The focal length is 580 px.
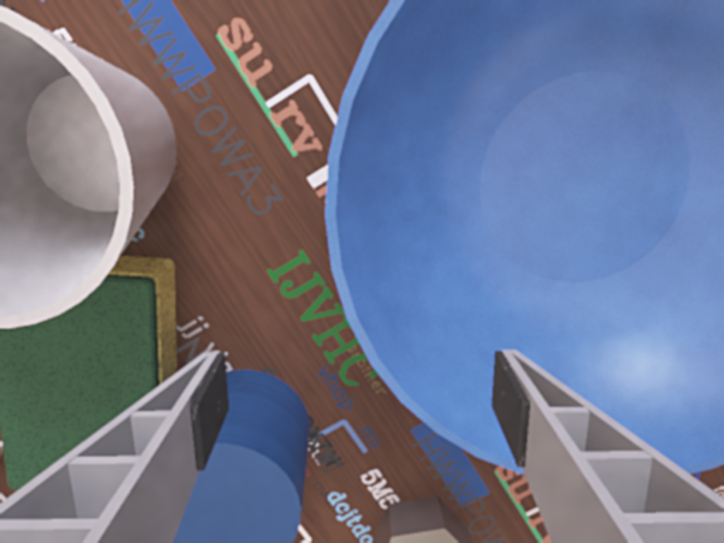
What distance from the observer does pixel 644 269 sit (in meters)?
0.225

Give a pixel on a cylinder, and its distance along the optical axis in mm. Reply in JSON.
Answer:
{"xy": [252, 467], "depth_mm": 192}

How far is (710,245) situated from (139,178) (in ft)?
0.661

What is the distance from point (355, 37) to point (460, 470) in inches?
7.18

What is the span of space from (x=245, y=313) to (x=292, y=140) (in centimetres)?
7.0

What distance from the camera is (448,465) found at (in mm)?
255

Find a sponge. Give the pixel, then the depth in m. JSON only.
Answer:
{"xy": [85, 365], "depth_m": 0.204}

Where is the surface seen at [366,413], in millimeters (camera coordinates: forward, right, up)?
(246, 2, -60)

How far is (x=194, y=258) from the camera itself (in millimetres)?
224

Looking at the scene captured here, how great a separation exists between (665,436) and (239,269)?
166 mm

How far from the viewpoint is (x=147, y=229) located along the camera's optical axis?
22.0 centimetres

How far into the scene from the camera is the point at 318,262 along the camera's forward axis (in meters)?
0.226

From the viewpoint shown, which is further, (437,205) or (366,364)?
(366,364)

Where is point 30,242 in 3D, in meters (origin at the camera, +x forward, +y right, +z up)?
(0.183, -0.104, 0.009)

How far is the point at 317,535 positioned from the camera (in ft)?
0.866

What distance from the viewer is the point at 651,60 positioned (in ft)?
0.662

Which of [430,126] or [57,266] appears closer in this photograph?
[57,266]

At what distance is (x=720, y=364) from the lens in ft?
0.692

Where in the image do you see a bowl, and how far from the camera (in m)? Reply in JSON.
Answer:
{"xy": [539, 211], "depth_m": 0.218}

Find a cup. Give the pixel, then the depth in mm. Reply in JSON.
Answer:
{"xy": [69, 168], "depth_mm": 209}

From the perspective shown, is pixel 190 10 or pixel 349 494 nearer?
pixel 190 10
